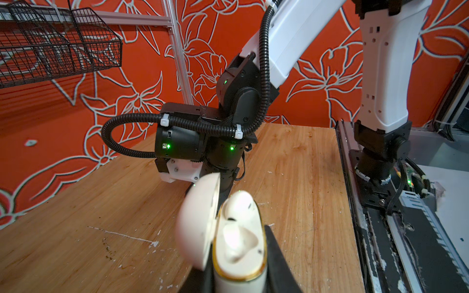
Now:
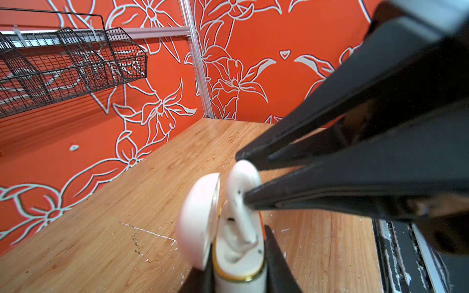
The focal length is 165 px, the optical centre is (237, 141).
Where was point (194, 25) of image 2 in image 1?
[175, 15]
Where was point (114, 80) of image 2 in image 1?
[82, 67]
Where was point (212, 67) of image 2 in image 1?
[195, 61]
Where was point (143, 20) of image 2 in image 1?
[118, 4]
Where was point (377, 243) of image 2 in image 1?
[355, 233]
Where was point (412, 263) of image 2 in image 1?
[387, 249]
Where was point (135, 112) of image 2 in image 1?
[107, 105]
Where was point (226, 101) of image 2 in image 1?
[208, 98]
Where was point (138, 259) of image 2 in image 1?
[110, 266]
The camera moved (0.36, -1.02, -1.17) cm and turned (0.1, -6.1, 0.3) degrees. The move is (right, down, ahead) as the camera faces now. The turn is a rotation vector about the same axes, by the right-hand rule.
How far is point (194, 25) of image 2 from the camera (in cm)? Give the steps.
Match in image 1: (175, 15)
Lens distortion: small, but non-square pixels can throw off triangulation
Depth ≈ 77.4 cm
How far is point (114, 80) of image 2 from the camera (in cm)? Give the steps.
Match in image 1: (82, 67)
Lens distortion: small
With the camera's turn undone = (82, 67) rotated by (-0.1, 6.1, -0.3) degrees = (112, 74)
Parallax in y = 74 - 80 = -6 px, too small to triangulate
Depth ≈ 50.7 cm
